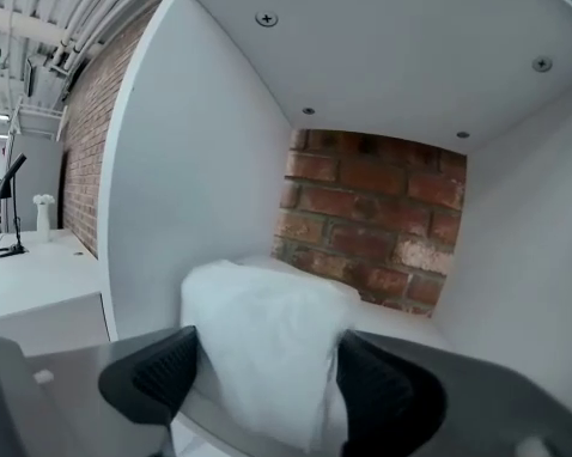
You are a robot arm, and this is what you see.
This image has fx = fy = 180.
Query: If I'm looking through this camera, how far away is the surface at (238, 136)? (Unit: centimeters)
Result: Approx. 14.4 centimeters
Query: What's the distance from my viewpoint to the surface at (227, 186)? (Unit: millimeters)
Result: Approx. 145 millimeters
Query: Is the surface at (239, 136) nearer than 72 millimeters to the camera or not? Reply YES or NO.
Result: NO
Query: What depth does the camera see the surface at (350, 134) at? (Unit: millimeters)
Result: Approx. 314 millimeters
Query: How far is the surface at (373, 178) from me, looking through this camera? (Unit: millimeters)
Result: Approx. 307 millimeters
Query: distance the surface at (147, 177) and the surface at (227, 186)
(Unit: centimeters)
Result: Approx. 7.2 centimeters
